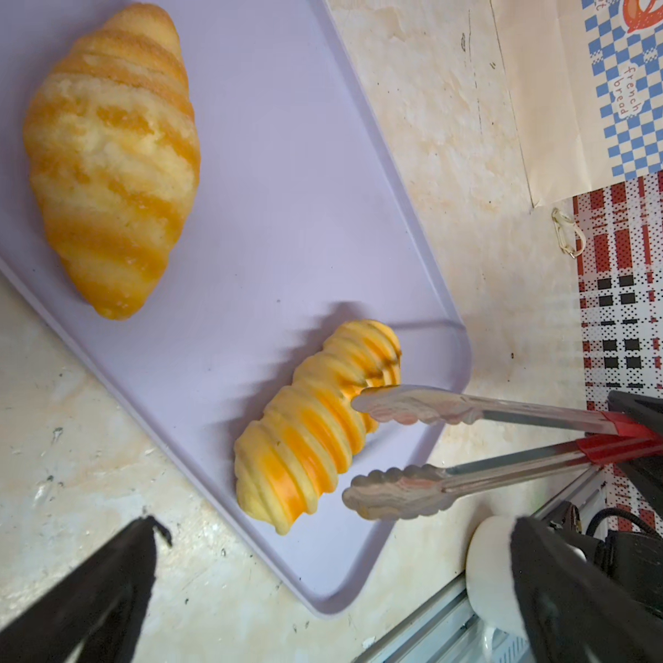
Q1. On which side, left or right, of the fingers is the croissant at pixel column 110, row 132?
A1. left

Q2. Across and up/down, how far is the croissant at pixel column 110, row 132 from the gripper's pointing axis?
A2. 8.7 centimetres left and 8.6 centimetres up

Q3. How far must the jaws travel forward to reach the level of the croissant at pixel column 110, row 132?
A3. 10.4 centimetres

